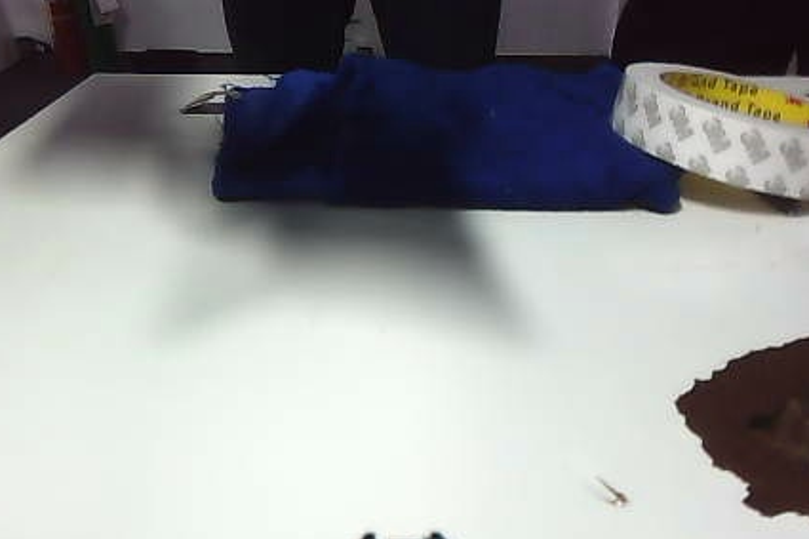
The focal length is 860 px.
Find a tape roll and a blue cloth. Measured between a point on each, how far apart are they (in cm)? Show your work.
Tape roll: pixel (737, 132), depth ≈ 35.8 cm
Blue cloth: pixel (377, 132), depth ≈ 40.7 cm
Difference in the image plane ≈ 14.9 cm
Depth difference = 40.7 - 35.8 = 4.9 cm
Straight-line distance = √(difference in the image plane² + depth difference²) = √(14.9² + 4.9²) = 15.7 cm
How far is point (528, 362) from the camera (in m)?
0.271
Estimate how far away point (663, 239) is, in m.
0.351
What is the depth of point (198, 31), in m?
2.736
